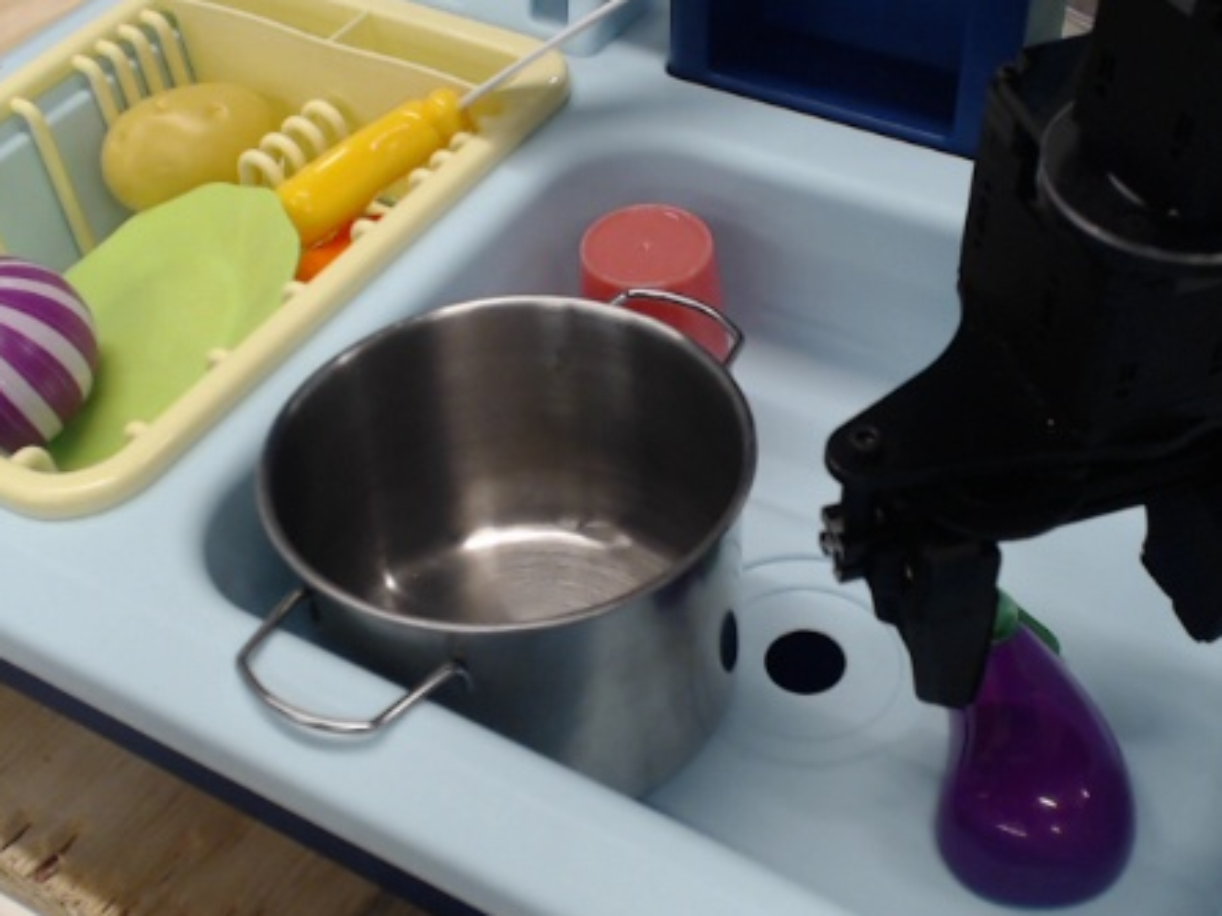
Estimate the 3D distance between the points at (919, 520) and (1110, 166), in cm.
6.6
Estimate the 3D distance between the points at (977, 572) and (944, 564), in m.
0.007
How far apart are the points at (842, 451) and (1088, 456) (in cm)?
3.9
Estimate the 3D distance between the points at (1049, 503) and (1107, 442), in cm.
2.2
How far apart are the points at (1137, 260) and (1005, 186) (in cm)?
4.1
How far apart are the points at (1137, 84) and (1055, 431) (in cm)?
6.2
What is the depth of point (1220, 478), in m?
0.29
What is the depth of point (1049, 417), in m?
0.27
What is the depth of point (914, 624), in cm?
28.4
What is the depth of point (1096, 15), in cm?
22.7
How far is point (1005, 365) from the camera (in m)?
0.28
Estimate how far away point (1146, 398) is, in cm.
25.9
